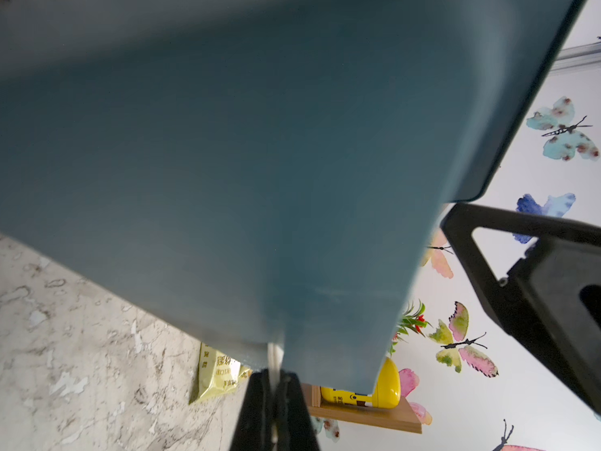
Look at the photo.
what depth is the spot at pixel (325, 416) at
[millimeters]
425
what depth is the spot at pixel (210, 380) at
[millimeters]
216
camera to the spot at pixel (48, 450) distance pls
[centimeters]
10.4
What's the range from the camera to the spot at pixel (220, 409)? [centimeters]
26.1
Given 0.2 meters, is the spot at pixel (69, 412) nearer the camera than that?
Yep.
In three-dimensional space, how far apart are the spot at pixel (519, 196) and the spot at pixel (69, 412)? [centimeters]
79.7
